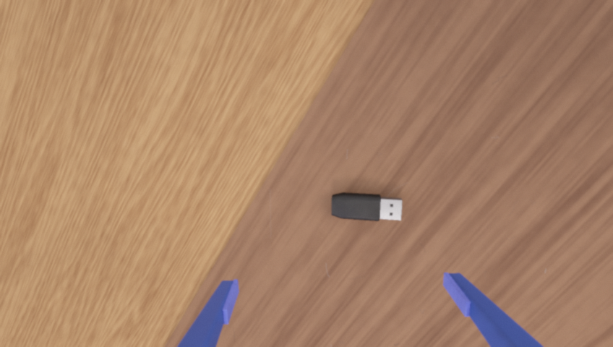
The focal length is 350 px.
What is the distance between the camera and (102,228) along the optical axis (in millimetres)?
256

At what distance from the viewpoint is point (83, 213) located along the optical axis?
0.256m

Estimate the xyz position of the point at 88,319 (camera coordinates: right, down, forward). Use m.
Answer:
(-0.174, 0.116, 0.280)

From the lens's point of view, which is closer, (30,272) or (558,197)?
(558,197)

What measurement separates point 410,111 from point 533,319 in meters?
0.141

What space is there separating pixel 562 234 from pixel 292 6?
19.2cm

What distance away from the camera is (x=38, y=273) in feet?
0.916

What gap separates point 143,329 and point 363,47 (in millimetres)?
257

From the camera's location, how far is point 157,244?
24.9cm

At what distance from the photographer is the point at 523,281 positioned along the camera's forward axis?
20.0 centimetres

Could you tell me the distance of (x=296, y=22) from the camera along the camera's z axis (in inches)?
7.67

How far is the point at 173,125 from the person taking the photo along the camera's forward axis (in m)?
0.225

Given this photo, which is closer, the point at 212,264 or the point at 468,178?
the point at 468,178

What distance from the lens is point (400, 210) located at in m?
0.198

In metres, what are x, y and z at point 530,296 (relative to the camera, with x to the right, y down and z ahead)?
(0.128, 0.070, 0.201)

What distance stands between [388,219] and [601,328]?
0.134 m

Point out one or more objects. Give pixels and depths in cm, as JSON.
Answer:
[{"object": "plug", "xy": [365, 207], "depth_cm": 19.9}]

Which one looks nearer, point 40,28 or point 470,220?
point 470,220
